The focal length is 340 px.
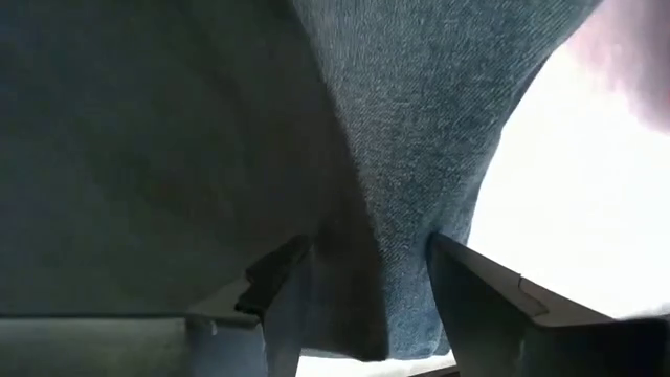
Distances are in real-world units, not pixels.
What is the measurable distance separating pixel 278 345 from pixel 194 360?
0.034 metres

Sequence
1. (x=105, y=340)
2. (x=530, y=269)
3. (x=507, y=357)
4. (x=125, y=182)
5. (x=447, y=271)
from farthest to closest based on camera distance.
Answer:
(x=530, y=269) > (x=125, y=182) > (x=447, y=271) > (x=507, y=357) > (x=105, y=340)

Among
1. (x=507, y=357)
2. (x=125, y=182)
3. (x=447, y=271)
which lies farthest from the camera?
(x=125, y=182)

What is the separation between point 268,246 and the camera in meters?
0.138

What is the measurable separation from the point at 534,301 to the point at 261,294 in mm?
52

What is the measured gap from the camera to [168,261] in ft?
0.471

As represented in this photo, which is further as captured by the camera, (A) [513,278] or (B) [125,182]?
(B) [125,182]

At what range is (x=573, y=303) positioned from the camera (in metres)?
0.063

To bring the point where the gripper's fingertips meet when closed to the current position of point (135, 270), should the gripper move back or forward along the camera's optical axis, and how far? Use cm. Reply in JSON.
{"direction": "forward", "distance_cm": 3.4}

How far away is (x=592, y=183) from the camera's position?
0.211m

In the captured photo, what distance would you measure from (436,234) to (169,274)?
4.41 inches

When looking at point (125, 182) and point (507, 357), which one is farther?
point (125, 182)

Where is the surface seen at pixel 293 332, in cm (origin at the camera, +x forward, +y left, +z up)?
(8.1, 1.0, -3.4)

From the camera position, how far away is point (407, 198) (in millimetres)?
112

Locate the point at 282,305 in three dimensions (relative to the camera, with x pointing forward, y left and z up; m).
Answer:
(0.069, 0.011, -0.023)

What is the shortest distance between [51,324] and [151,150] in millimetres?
112

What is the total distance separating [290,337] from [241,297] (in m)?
0.021

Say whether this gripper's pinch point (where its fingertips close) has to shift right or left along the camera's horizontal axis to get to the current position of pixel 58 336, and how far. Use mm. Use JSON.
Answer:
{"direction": "left", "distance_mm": 39}

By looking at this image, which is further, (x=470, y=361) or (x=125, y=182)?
(x=125, y=182)

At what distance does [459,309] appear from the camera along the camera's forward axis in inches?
3.23

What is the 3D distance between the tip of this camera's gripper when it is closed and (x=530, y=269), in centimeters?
15.6

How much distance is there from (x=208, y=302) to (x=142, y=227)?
0.315 ft

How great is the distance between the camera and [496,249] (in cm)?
20.8

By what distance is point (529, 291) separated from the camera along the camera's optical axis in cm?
6.6

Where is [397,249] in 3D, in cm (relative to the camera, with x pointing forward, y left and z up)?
(11.6, -2.1, -2.0)

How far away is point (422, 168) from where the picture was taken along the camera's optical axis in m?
0.110

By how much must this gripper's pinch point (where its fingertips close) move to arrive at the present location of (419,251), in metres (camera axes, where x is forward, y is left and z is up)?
(0.008, -0.018, -0.003)
